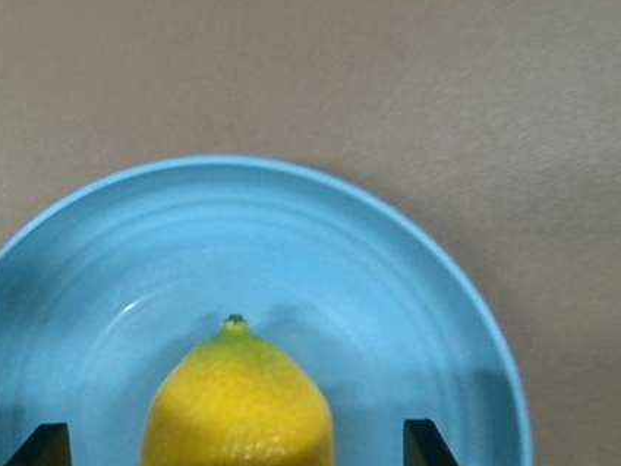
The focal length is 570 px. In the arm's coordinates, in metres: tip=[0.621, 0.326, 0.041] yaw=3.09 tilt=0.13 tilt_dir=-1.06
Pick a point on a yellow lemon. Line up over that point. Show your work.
Yellow lemon: pixel (239, 456)
Going straight down, the gripper lands at: (238, 428)
Offset right in the picture ≈ 0.002 m
Offset up in the picture ≈ -0.002 m
Picture right, in the arm's axes = (cos(yaw), sin(yaw)) = (cos(3.09), sin(3.09)) = (-0.999, 0.052)
Picture up, in the arm's axes = (-sin(yaw), cos(yaw)) = (-0.052, -0.999)
Move = offset right × picture right + offset up × picture up = 0.002 × (-0.999, 0.052) + (-0.002) × (-0.052, -0.999) = (-0.002, 0.002) m
Goal = tip + move = (0.621, 0.326) + (-0.002, 0.002) = (0.619, 0.328) m
Length of the move = √((-0.002)² + 0.002²) = 0.003 m
Lined up before moving (within 0.02 m)? 0.003 < 0.02, so yes
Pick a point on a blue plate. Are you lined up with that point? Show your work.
Blue plate: pixel (69, 293)
Going straight down, the gripper lands at: (238, 428)
Offset right in the picture ≈ -0.062 m
Offset up in the picture ≈ 0.035 m
Picture right, in the arm's axes = (cos(yaw), sin(yaw)) = (cos(3.09), sin(3.09)) = (-0.999, 0.052)
Picture up, in the arm's axes = (-sin(yaw), cos(yaw)) = (-0.052, -0.999)
Move = offset right × picture right + offset up × picture up = -0.062 × (-0.999, 0.052) + 0.035 × (-0.052, -0.999) = (0.060, -0.038) m
Goal = tip + move = (0.621, 0.326) + (0.060, -0.038) = (0.681, 0.288) m
Length of the move = √(0.060² + (-0.038)²) = 0.071 m
Lined up (within 0.02 m)? 0.071 ≥ 0.02, so no
